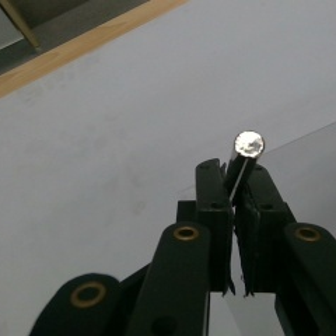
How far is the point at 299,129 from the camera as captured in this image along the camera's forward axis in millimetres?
234

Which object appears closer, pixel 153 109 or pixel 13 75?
pixel 153 109

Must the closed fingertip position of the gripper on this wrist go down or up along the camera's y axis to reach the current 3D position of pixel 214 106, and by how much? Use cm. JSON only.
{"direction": "up", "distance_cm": 5.9}

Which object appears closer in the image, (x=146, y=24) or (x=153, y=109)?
(x=153, y=109)

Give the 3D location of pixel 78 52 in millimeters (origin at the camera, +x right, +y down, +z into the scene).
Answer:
(-94, -123, 332)

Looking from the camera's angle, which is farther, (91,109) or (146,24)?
(146,24)

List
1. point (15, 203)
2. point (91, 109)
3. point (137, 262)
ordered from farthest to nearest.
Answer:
point (91, 109) > point (15, 203) > point (137, 262)

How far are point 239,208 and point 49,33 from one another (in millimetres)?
1484

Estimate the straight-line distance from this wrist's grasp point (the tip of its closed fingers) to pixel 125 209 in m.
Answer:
0.135

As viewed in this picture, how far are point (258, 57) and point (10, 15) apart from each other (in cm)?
120.5

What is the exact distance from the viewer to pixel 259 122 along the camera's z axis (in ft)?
0.800

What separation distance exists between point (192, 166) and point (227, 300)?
10.0cm

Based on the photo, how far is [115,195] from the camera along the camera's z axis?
0.239 metres

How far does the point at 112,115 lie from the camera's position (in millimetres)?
277

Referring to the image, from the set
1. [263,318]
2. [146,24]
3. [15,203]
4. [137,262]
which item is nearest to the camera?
[263,318]

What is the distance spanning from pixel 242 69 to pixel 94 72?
14.5 cm

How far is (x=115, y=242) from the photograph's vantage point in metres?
0.222

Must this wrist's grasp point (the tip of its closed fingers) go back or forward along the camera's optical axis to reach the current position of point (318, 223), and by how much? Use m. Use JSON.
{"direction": "forward", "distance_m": 0.087}

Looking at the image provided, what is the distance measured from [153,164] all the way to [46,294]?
0.118m

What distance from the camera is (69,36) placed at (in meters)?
1.312

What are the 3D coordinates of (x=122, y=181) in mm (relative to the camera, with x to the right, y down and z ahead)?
(-35, 10, 244)

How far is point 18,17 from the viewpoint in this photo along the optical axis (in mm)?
1202

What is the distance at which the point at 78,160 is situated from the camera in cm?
26.1

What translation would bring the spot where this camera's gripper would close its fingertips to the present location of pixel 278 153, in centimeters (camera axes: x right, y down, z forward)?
(6.4, -1.8, 11.8)

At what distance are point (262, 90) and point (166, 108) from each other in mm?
86

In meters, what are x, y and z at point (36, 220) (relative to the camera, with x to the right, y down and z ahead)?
(-0.100, 0.040, 0.243)

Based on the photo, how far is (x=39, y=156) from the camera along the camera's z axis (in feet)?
0.889
